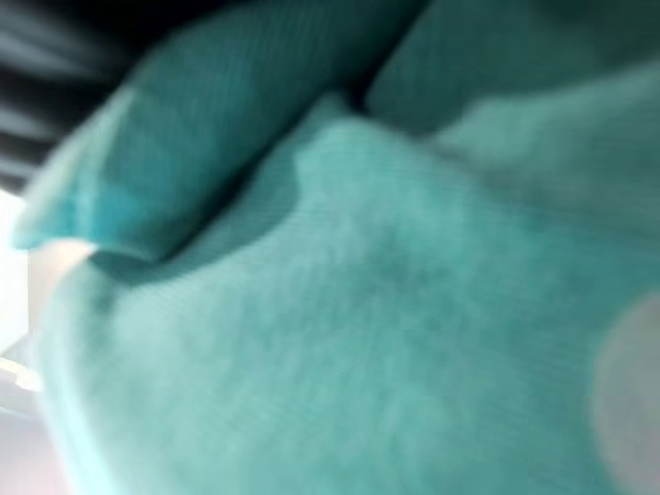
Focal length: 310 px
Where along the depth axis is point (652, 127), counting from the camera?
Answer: About 60 millimetres from the camera.
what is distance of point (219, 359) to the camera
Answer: Roughly 73 millimetres from the viewpoint.
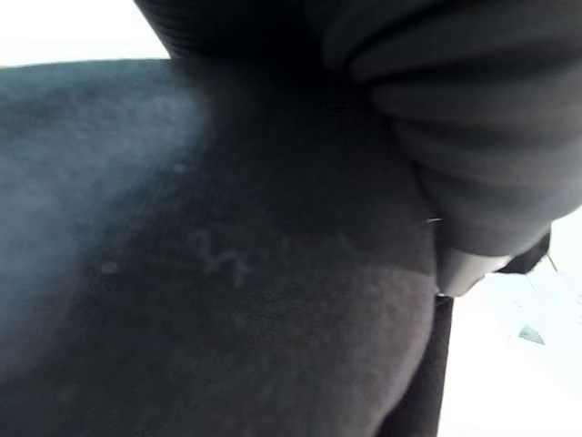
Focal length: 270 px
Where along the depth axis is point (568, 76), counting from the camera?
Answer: About 48 millimetres from the camera.
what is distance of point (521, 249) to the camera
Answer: Roughly 91 millimetres from the viewpoint.
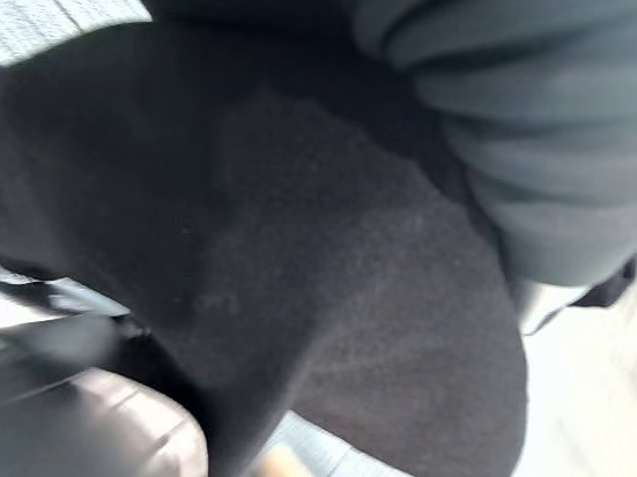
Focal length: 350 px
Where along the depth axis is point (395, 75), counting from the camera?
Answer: About 75 millimetres from the camera.
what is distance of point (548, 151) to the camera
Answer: Roughly 60 millimetres from the viewpoint.
